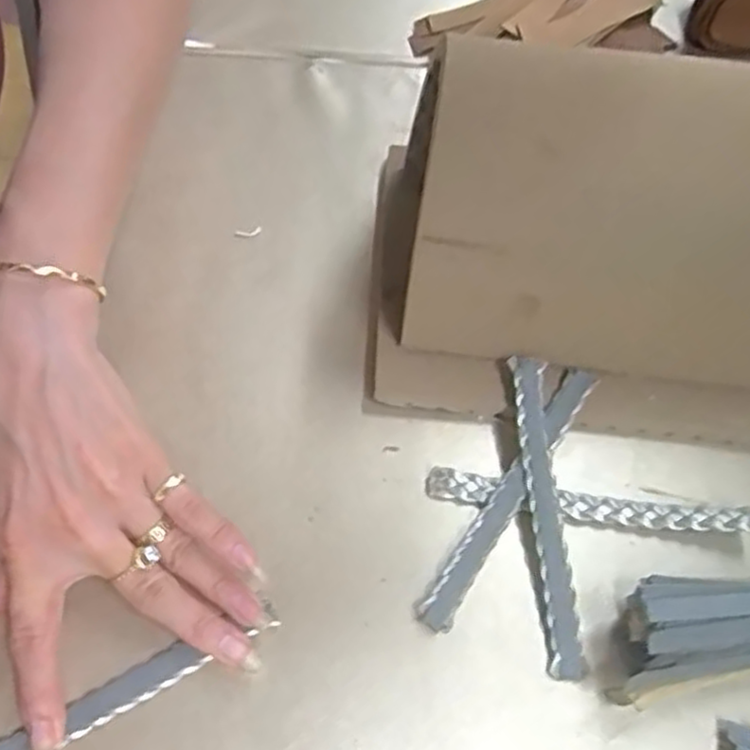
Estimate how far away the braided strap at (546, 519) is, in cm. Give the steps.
Endpoints: (522, 357), (569, 680)
Actual span ≈ 13.7 cm
Apparent span = √((569 − 522)² + (680 − 357)²) = 326 px
Focal length ≈ 730 px
Depth = focal length × actual span / apparent span = 730 × 13.7 / 326 = 30.7 cm
